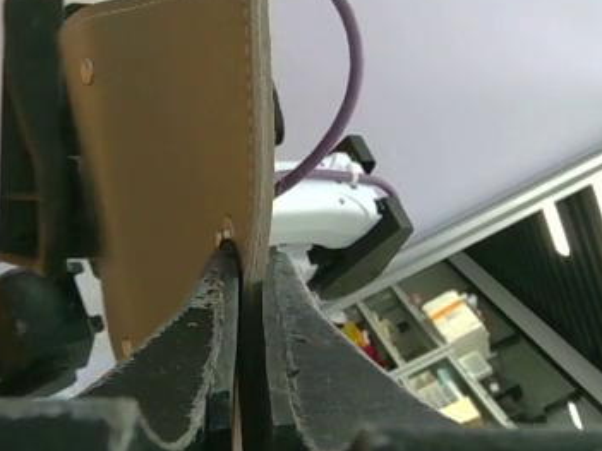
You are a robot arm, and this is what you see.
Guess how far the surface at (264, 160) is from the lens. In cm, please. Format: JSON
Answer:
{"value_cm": 12.2}
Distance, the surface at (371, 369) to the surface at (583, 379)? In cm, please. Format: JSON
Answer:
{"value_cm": 533.8}
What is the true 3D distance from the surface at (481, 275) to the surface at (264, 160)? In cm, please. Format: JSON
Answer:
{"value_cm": 597.4}
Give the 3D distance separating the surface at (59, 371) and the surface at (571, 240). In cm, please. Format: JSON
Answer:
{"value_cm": 467.4}
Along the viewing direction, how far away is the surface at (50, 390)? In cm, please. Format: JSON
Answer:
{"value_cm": 53.7}
